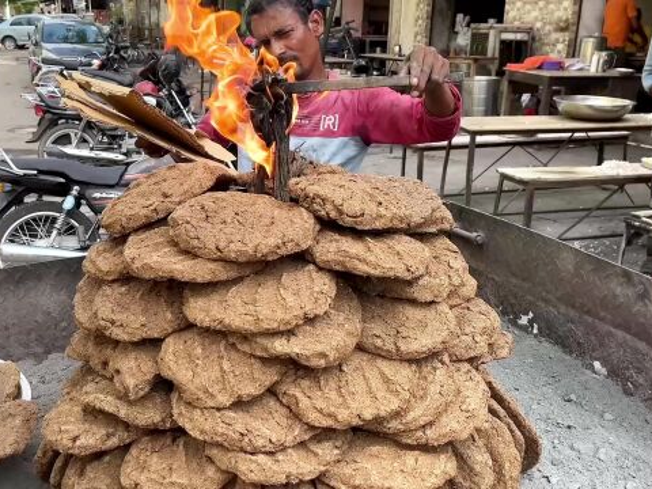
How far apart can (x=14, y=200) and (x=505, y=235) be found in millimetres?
3484

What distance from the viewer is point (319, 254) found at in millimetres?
1650

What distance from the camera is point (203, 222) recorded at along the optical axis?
1624 mm

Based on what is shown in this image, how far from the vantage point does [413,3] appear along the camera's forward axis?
14.9 meters

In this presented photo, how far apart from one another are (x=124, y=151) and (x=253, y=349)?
636 centimetres

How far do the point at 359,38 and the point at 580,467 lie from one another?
16.6 metres

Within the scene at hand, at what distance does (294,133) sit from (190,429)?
1.40m

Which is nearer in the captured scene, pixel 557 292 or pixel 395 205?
pixel 395 205

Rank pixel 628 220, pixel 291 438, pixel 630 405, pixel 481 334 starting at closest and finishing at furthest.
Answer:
pixel 291 438
pixel 481 334
pixel 630 405
pixel 628 220

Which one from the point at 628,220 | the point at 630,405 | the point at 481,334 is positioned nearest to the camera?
the point at 481,334

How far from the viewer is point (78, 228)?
4755 millimetres

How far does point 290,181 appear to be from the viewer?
6.01ft

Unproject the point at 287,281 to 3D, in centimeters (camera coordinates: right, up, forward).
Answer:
(-9, -9, 161)

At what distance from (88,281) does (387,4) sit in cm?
2024

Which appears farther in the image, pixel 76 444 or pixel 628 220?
pixel 628 220

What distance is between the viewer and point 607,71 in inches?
348

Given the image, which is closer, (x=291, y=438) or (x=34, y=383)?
(x=291, y=438)

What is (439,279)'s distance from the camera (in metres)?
1.82

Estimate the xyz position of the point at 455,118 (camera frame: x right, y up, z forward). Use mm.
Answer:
(437, 424, 2263)

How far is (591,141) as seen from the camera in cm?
712

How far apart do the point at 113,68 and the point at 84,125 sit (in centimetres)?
451

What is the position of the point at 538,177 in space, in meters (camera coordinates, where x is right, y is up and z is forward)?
(1.75, 0.55, 5.56)

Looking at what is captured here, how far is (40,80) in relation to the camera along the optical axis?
40.7 ft
